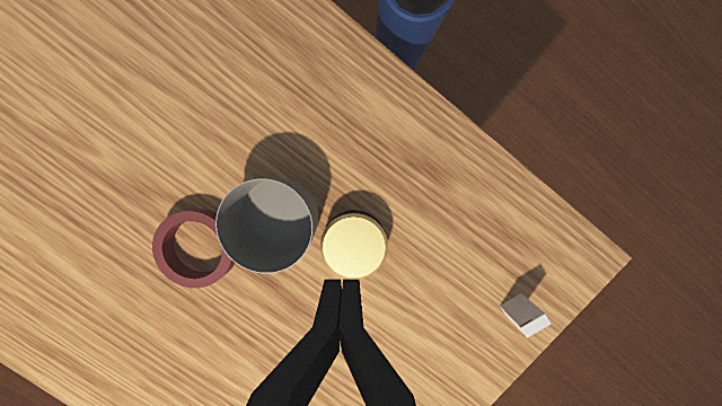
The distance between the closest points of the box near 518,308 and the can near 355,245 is 18.0 cm.
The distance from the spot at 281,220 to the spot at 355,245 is 10.7 cm.
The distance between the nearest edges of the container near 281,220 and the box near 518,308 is 27.3 cm.
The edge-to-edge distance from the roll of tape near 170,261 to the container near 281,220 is 1.0 cm.
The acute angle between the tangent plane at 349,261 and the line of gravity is 90°.
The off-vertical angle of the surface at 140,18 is 90°.
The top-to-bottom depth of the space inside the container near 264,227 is 6.1 cm.
